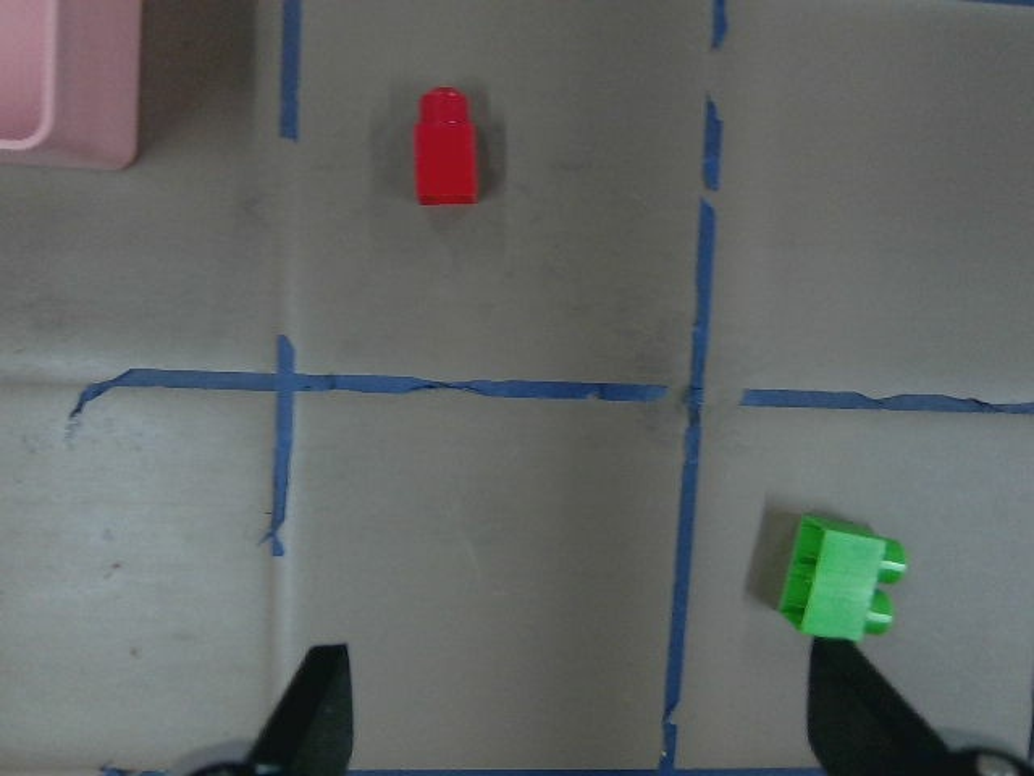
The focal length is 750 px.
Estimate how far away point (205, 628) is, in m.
0.441
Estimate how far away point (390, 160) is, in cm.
42.0
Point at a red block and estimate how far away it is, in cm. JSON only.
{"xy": [443, 136], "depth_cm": 38.9}
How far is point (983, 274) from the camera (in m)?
0.448
